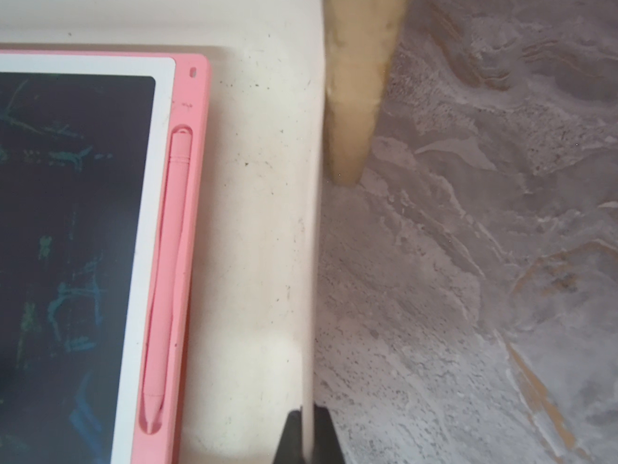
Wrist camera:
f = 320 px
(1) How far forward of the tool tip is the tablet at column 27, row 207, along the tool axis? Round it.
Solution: 0.07m
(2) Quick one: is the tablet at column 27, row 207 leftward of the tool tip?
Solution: Yes
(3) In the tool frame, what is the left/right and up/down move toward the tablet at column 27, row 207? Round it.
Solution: 0.12m to the left, 0.04m up
